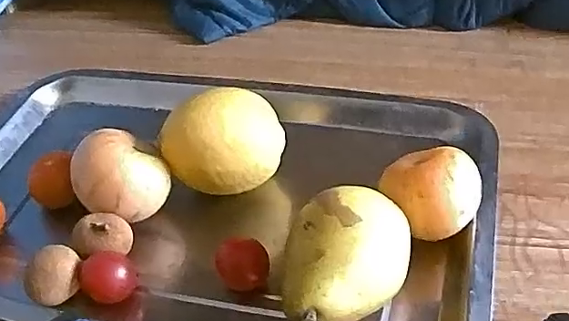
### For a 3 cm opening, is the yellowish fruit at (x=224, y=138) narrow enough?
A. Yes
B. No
B

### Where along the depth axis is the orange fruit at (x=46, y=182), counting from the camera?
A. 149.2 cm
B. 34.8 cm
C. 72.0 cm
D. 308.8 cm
B

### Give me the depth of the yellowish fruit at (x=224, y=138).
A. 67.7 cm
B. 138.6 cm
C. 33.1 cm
C

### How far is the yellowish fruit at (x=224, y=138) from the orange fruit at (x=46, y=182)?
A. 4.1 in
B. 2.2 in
A

